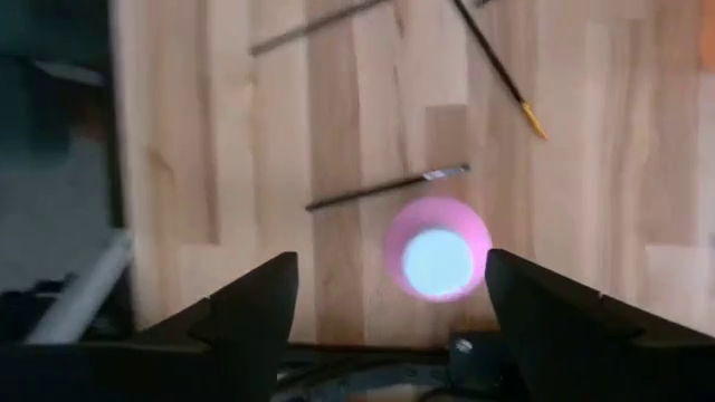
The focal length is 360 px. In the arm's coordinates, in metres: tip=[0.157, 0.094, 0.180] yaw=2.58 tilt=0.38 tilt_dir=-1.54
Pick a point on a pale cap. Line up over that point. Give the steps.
Pale cap: at (438, 259)
Going straight down, the gripper lands at: (411, 245)
Gap right in the picture ≈ 0.010 m
Gap up in the picture ≈ -0.005 m
Picture right, in the arm's axes = (cos(yaw), sin(yaw)) = (cos(2.58), sin(2.58)) = (-0.846, 0.533)
Picture up, in the arm's axes = (-sin(yaw), cos(yaw)) = (-0.533, -0.846)
Move = gap right × picture right + gap up × picture up = 0.010 × (-0.846, 0.533) + (-0.005) × (-0.533, -0.846) = (-0.006, 0.010) m
New position = tip + move = (0.157, 0.094) + (-0.006, 0.010) = (0.151, 0.104) m
Length of the move = √((-0.006)² + 0.010²) = 0.012 m
Lined up already (within 0.02 m)? 0.012 < 0.02, so yes
